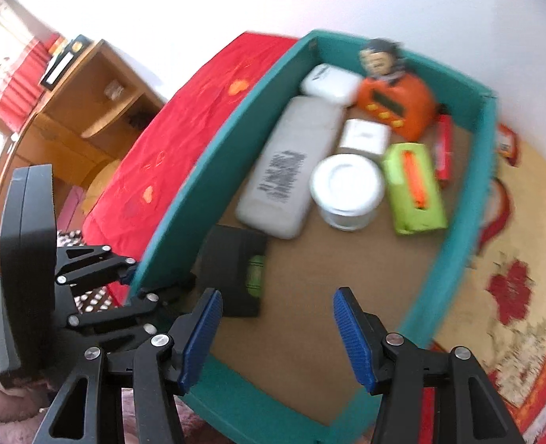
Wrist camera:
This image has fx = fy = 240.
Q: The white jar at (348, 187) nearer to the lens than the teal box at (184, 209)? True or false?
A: true
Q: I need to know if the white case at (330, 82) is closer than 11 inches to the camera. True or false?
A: true
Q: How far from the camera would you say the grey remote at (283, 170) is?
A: 7.4 inches
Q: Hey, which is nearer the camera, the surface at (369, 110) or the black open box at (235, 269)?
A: the black open box at (235, 269)
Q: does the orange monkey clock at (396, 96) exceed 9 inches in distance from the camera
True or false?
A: false
